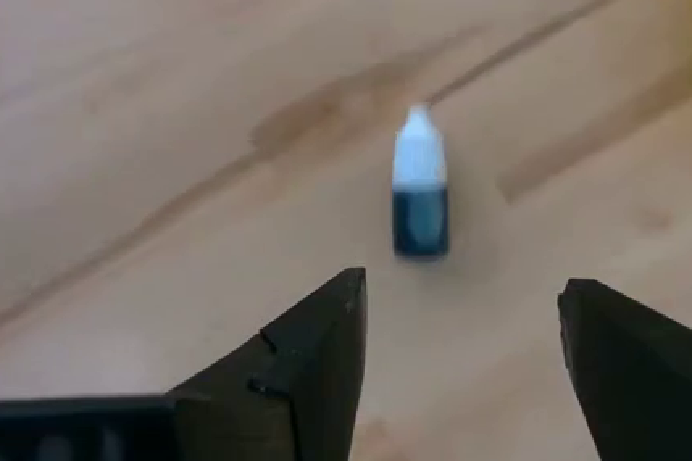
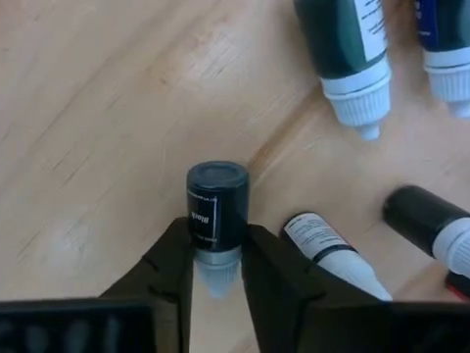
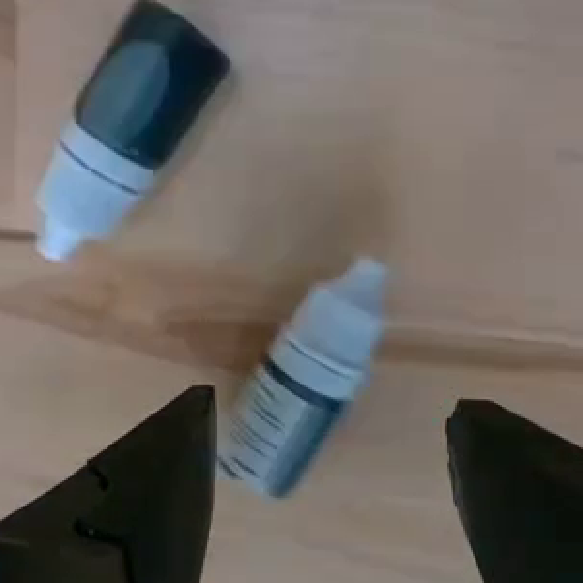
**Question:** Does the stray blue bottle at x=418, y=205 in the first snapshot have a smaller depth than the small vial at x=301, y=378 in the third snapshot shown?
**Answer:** no

